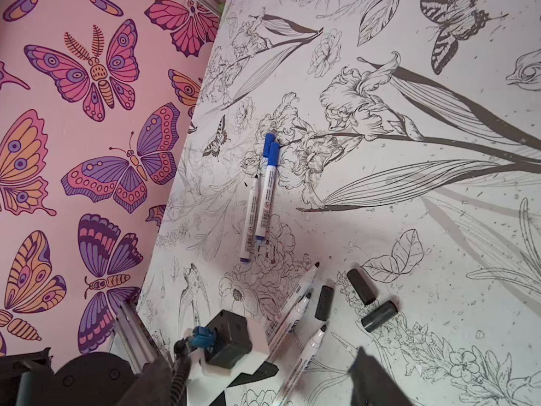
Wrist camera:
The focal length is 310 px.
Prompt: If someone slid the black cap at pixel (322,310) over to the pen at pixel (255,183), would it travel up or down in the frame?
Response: Up

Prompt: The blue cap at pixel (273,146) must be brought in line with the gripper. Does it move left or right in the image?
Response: Left

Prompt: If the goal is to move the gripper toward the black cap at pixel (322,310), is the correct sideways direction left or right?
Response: Right

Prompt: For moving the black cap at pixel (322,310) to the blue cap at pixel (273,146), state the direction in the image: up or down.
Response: Up

